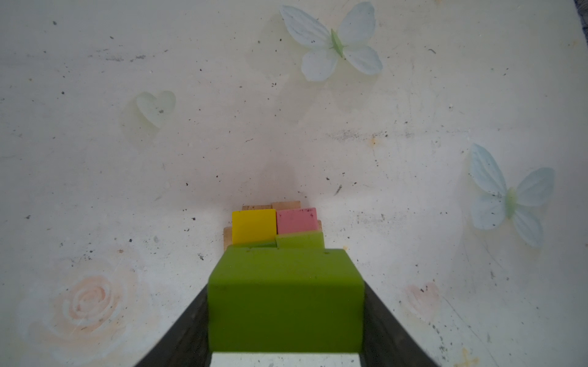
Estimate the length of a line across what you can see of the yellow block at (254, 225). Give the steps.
True size ≈ 2.9 cm
Endpoints: (232, 227), (276, 225)
Apparent size = √((276 − 232)² + (227 − 225)²) = 44 px
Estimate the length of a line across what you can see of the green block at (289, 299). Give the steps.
True size ≈ 6.0 cm
Endpoints: (207, 298), (363, 301)
Apparent size = √((363 − 207)² + (301 − 298)²) = 156 px
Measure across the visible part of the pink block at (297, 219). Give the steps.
True size ≈ 2.8 cm
Endpoints: (277, 222), (316, 218)
Apparent size = √((316 − 277)² + (222 − 218)²) = 39 px
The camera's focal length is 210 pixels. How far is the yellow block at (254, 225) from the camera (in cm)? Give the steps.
Distance from the camera = focal length × true size / apparent size = 210 × 2.9 / 44 = 13.8 cm
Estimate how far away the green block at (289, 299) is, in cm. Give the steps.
Distance from the camera = focal length × true size / apparent size = 210 × 6.0 / 156 = 8.1 cm
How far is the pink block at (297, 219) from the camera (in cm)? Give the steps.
Distance from the camera = focal length × true size / apparent size = 210 × 2.8 / 39 = 15.1 cm
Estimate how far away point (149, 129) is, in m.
0.184
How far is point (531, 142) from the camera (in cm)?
23.0
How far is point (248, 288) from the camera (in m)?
0.079
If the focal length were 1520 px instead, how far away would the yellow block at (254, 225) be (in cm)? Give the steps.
Distance from the camera = focal length × true size / apparent size = 1520 × 2.9 / 44 = 100.2 cm
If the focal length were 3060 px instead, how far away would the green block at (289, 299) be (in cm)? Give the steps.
Distance from the camera = focal length × true size / apparent size = 3060 × 6.0 / 156 = 117.7 cm
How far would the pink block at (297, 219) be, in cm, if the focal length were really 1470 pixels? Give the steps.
Distance from the camera = focal length × true size / apparent size = 1470 × 2.8 / 39 = 105.5 cm
